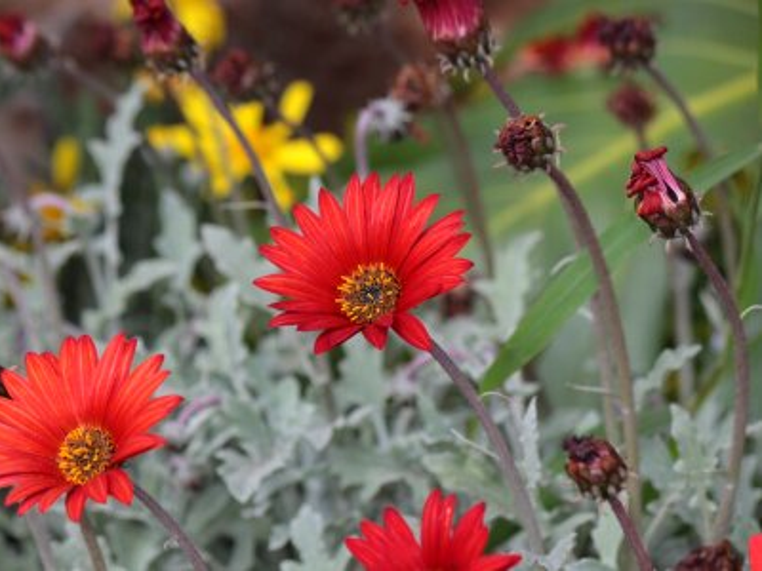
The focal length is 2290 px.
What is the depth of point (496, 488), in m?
0.982
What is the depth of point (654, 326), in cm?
124.6
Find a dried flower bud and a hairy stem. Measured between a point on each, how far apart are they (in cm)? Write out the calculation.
Dried flower bud: pixel (661, 195), depth ≈ 78.3 cm
Hairy stem: pixel (610, 326), depth ≈ 88.4 cm
Gap across the image ≈ 4.7 cm
Depth gap = 88.4 − 78.3 = 10.1 cm
Distance = √(gap across the image² + depth gap²) = √(4.7² + 10.1²) = 11.1 cm
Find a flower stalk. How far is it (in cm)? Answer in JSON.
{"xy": [740, 387], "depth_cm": 84.9}
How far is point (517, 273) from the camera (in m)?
1.110
